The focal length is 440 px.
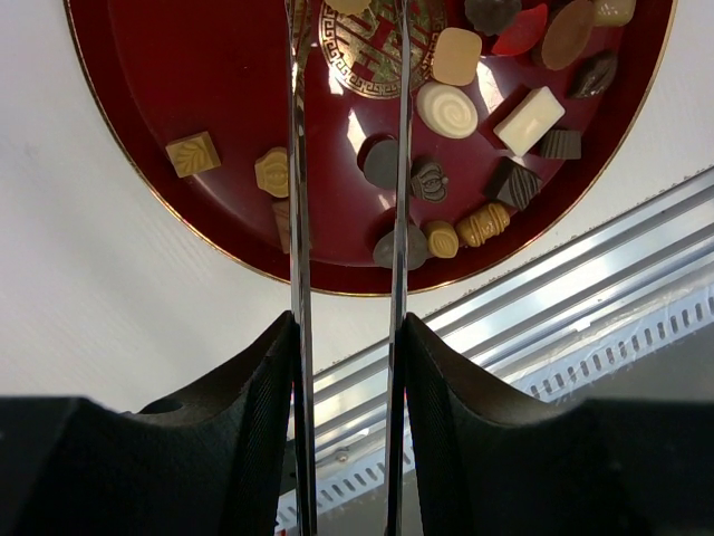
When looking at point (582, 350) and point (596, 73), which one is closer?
point (596, 73)

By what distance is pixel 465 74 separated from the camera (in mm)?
239

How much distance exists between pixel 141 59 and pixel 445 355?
0.737 ft

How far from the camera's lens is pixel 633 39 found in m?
0.245

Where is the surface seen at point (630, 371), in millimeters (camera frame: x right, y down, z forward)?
(229, 85, 364)

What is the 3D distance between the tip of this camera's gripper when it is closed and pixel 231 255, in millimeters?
127

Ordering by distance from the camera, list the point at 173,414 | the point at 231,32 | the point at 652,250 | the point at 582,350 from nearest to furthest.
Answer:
the point at 173,414, the point at 231,32, the point at 652,250, the point at 582,350

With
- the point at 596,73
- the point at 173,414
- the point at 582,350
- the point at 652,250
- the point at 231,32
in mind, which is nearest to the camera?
the point at 173,414

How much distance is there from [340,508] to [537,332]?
0.231 m

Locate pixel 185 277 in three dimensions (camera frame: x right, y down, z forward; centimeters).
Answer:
(-11.1, 0.5, 28.3)

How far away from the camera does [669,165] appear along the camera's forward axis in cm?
29.2

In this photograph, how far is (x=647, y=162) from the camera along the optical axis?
28.9 cm

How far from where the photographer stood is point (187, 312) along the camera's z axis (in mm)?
293

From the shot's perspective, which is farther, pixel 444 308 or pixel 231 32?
pixel 444 308

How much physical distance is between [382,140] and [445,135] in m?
0.038

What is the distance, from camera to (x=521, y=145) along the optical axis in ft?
0.835

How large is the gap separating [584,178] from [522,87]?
6.6 centimetres

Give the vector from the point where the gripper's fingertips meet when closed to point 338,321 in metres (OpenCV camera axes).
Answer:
(-0.010, 0.018, 0.161)

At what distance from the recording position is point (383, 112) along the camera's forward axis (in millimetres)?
252

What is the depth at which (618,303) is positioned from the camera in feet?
1.093

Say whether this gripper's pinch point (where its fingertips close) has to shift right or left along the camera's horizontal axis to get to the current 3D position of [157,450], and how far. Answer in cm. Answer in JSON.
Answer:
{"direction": "left", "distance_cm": 1.8}

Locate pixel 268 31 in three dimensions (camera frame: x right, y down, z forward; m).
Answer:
(-0.047, -0.126, 0.230)

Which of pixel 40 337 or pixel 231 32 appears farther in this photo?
pixel 40 337

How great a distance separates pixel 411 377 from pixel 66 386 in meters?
0.294

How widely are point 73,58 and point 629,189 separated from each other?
0.346 metres

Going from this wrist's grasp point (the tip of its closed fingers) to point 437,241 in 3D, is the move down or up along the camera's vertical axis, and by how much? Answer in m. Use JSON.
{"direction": "up", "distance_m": 0.036}

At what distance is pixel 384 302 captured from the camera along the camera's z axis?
1.015 ft
